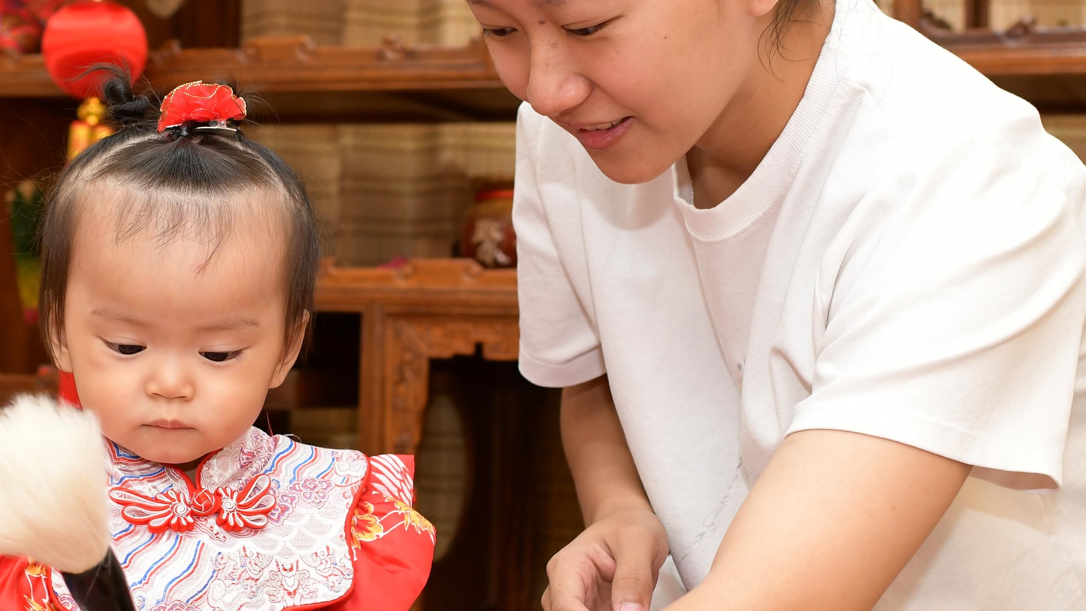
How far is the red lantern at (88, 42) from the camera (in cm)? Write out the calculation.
Edges: (42, 48), (148, 48)
Physical size ~ 14.2 cm
Apparent size = 148 - 42 = 106 px
Focal length ~ 1950 px
Depth = focal length * physical size / apparent size = 1950 * 14.2 / 106 = 261.2 cm
